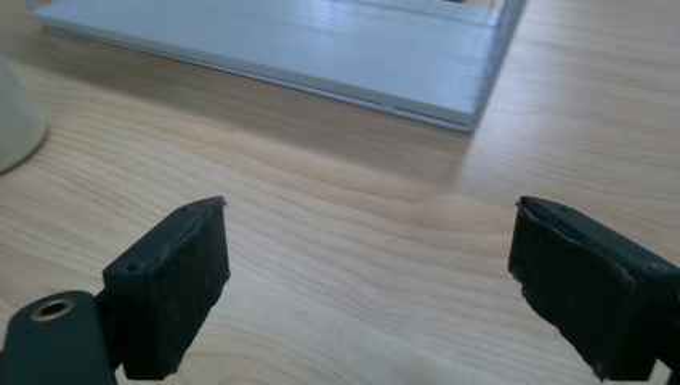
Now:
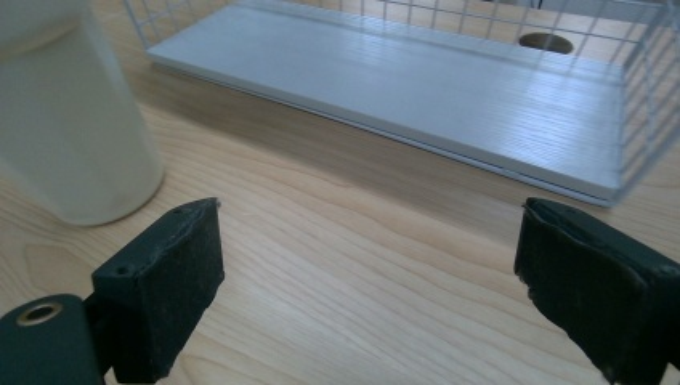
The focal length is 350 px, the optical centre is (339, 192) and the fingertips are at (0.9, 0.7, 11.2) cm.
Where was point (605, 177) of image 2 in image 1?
[465, 104]
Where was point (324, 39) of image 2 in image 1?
out of view
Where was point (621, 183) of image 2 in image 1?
[477, 108]
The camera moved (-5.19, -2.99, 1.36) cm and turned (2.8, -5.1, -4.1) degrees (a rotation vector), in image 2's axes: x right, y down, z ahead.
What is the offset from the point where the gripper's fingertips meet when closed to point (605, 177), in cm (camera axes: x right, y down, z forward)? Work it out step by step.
In image 1: (465, 104)
Lens distortion: small
With the camera's turn undone = (465, 104) rotated by (-2.8, 5.1, 4.1) degrees = (505, 130)
Parallax in x = 505 - 605 = -100 px
Pixels from centre = 505 - 339 = 166 px
Depth = (focal length * move right - pixels from centre * move ahead) / parallax = (350 * (-5.19) - 166 * 1.36) / (-100) = (-1816.5 - 225.76) / (-100) = -2042.26 / (-100) = 20.4 cm
Right of the camera: about 15.7 cm
Down from the camera: about -0.9 cm
From the fingertips = (right, down, depth) - fingertips = (15.7, -0.9, 20.4) - (0.9, 0.7, 11.2) = (14.8, -1.6, 9.2) cm
Between the fingers? no
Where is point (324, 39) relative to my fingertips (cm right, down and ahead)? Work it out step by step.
In image 1: out of view, so can't triangulate
Depth by eye: about 33.0 cm
Right of the camera = (x - centre x) * depth / focal length = (324 - 339) * 33.0 / 350 = -1.4 cm
Down from the camera = (y - centre y) * depth / focal length = (39 - 192) * 33.0 / 350 = -14.4 cm
From the fingertips = (right, down, depth) - fingertips = (-1.4, -14.4, 33.0) - (0.9, 0.7, 11.2) = (-2.3, -15.1, 21.8) cm
Between the fingers? no
